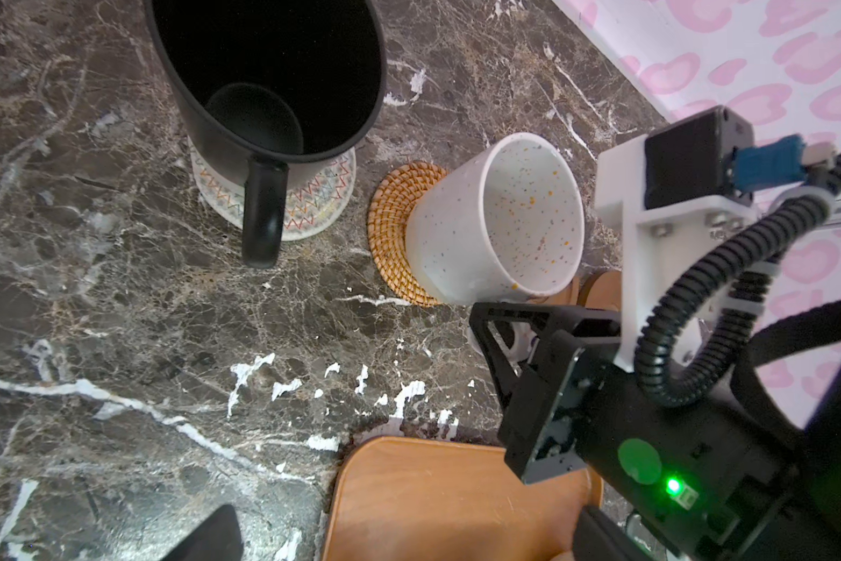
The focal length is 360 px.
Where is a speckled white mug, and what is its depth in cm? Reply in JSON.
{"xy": [498, 224], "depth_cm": 28.4}
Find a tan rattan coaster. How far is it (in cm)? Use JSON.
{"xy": [401, 189], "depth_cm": 28.0}
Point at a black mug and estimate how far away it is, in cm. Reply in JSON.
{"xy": [275, 68], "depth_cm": 20.8}
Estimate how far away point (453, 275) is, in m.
0.228
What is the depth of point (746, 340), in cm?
12.9
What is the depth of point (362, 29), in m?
0.162
